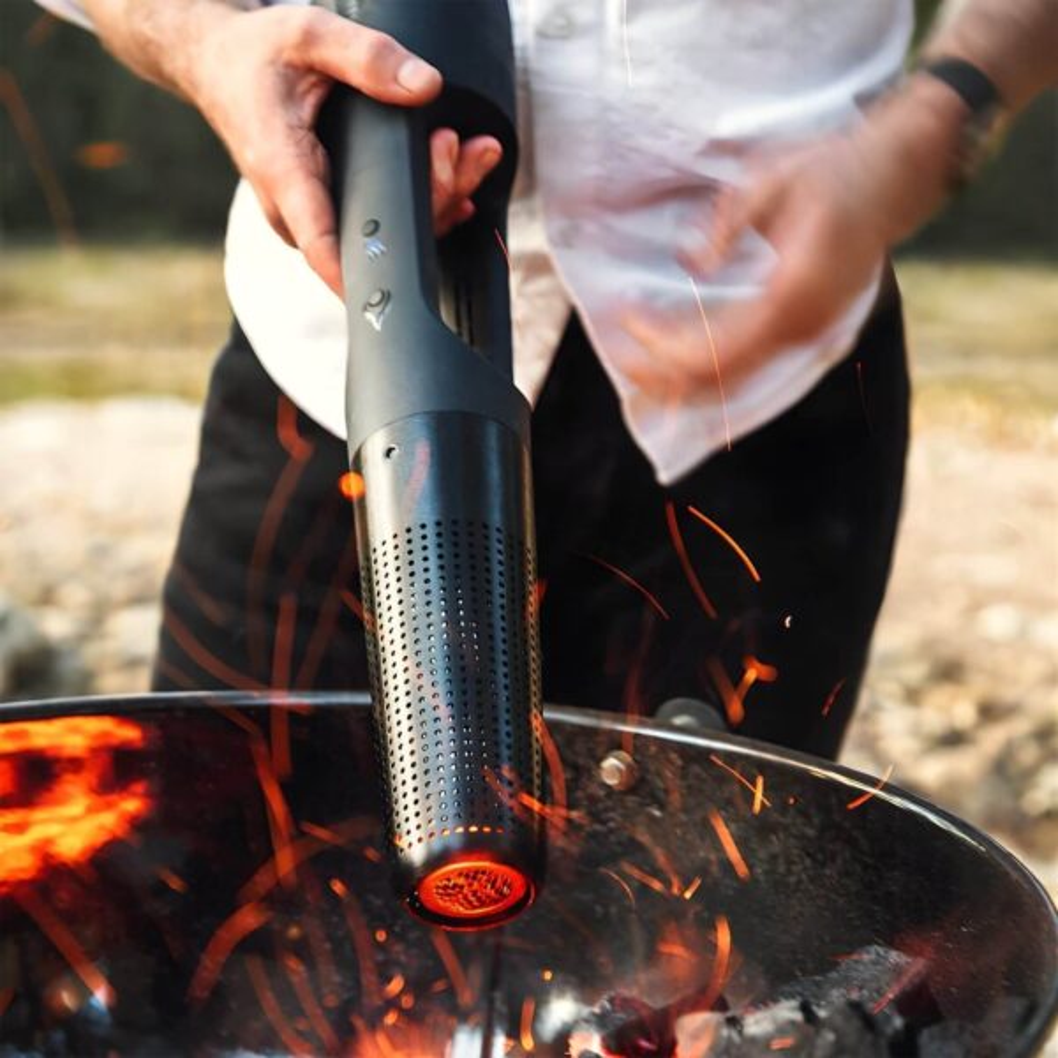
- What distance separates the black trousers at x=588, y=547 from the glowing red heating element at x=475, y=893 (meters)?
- 0.40 meters.
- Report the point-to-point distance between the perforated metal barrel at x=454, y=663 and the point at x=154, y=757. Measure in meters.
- 0.26 meters.
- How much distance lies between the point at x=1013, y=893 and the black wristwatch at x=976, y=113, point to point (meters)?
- 0.37 meters.
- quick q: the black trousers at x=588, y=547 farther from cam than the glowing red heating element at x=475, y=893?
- Yes.
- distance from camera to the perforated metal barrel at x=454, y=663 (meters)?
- 1.09 meters.
